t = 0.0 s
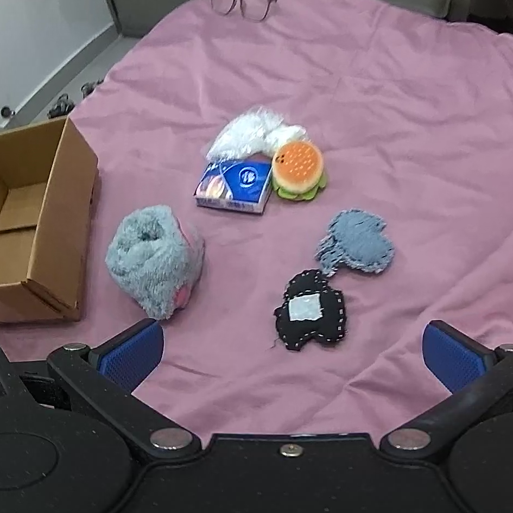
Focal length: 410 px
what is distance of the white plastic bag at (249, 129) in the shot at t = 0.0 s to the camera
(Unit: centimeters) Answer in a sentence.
The camera depth at the white plastic bag at (249, 129) in the shot at t = 0.0 s is 42.5 cm.
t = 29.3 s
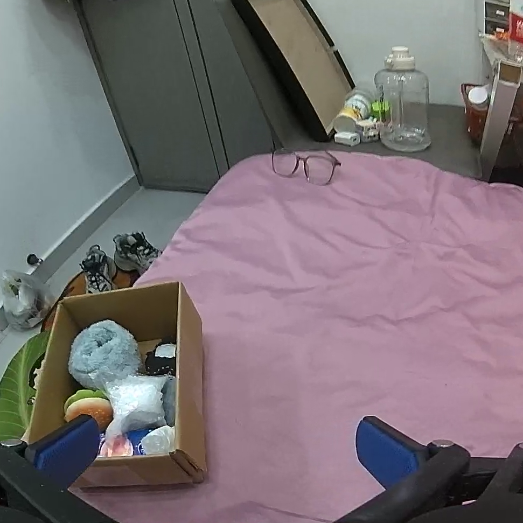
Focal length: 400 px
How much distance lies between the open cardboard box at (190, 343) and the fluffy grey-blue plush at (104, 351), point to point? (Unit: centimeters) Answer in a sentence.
The direct distance between the open cardboard box at (190, 343) and the fluffy grey-blue plush at (104, 351) works out to 9.6 cm.
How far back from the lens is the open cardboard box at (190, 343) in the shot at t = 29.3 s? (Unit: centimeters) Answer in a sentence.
The distance between the lens and the open cardboard box at (190, 343) in the shot at t = 29.3 s is 42.1 cm.
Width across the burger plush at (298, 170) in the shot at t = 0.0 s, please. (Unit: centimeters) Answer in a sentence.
The width of the burger plush at (298, 170) in the shot at t = 0.0 s is 5.0 cm.
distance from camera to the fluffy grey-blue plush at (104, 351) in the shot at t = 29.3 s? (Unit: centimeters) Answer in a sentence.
Looking through the camera, the fluffy grey-blue plush at (104, 351) in the shot at t = 29.3 s is about 42.6 cm away.
